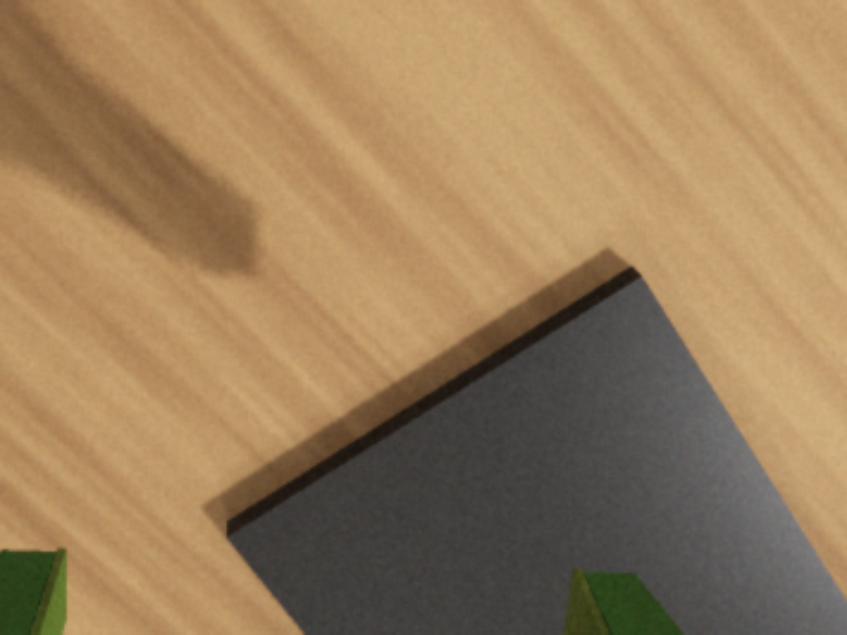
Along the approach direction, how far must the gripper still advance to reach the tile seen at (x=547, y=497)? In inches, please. roughly 1.8in
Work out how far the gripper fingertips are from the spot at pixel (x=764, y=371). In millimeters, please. roughly 95mm
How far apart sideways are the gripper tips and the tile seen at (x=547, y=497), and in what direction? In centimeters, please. 4.1cm to the right
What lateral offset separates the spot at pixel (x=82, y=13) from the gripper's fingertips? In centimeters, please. 3.5cm to the left
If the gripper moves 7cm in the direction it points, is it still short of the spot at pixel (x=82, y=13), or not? nope
